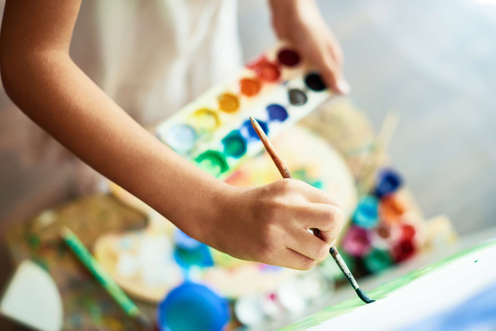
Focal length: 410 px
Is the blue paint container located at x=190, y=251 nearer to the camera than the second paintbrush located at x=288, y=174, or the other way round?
second paintbrush
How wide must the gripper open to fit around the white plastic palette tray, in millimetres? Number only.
70
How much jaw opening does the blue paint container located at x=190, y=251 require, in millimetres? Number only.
32
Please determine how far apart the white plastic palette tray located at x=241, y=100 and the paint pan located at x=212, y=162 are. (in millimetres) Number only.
71
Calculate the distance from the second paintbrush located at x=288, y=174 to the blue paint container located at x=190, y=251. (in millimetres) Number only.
209
